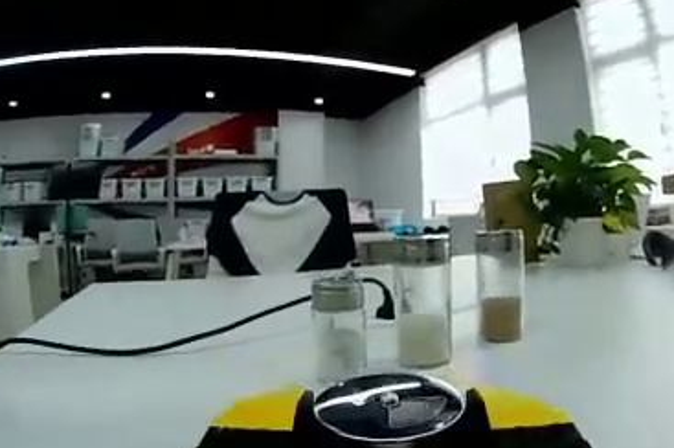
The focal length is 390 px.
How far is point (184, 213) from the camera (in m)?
4.361
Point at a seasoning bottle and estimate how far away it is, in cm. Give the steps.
Location: (498, 248)
Edges: (477, 287), (521, 285)
Size in pixels = √((521 - 477)² + (287 - 285)²) = 44 px
Physical size ≈ 4.9 cm
Distance from the camera = focal length · physical size / size in pixels = 390 · 4.9 / 44 = 43.4 cm
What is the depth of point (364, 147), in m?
5.702
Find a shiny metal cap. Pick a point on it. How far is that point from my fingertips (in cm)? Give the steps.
Where the fingertips would meet: at (386, 370), depth ≈ 12.4 cm
Shiny metal cap: at (412, 248), depth ≈ 34.2 cm
Forward = object depth - fingertip depth = 34.2 - 12.4 = 21.8 cm
Right of the fingertips ≈ 1.8 cm
Down from the fingertips ≈ -2.7 cm
Total distance = √(forward² + right² + down²) = √(21.8² + 1.8² + (-2.7)²) = 22.0 cm
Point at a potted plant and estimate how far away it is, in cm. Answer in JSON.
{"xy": [584, 188], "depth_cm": 90.2}
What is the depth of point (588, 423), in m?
0.209
